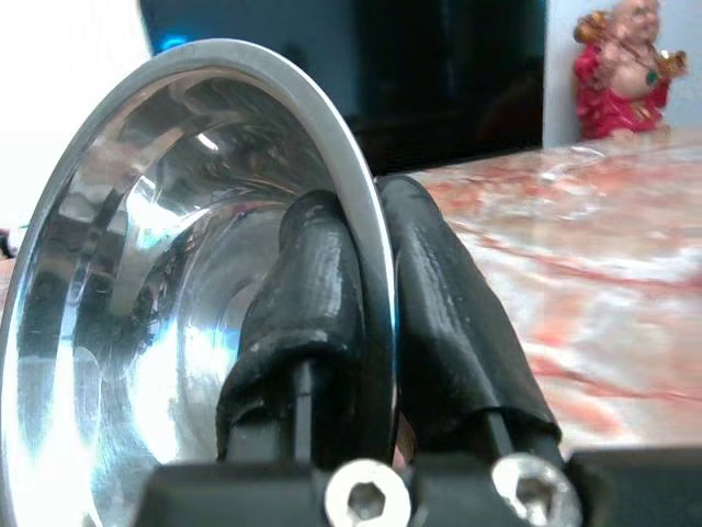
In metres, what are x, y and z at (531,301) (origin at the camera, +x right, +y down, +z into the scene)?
(0.167, 0.039, 0.404)

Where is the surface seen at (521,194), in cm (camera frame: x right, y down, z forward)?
(29.0, -10.8, 74.3)

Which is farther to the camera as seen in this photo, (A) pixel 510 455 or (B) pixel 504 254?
(B) pixel 504 254

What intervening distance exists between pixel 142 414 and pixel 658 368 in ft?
1.064

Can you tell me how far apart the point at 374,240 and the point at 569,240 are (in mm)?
512

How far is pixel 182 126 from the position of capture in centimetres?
12.5

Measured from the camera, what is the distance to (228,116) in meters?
0.115

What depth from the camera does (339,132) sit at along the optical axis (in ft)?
0.247

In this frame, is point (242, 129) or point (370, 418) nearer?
point (370, 418)

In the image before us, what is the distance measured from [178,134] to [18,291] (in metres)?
0.077

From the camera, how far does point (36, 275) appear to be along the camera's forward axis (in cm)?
14.6

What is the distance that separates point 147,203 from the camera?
146 mm

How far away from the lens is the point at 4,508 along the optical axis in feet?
0.416

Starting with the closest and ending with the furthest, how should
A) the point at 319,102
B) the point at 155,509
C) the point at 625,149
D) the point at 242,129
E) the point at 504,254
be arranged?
1. the point at 155,509
2. the point at 319,102
3. the point at 242,129
4. the point at 504,254
5. the point at 625,149

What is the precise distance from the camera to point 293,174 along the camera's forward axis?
0.114 m

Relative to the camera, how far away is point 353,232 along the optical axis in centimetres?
6.9

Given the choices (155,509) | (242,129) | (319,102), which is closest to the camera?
(155,509)

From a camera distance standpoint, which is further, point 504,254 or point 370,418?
point 504,254

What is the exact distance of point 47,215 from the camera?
14.2 centimetres

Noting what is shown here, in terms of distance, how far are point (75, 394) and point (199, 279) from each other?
0.182 ft

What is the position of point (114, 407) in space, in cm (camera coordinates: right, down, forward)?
(-7.7, 4.9, 14.3)

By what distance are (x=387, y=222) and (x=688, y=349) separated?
0.349 meters

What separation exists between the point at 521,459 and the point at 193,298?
0.377 ft
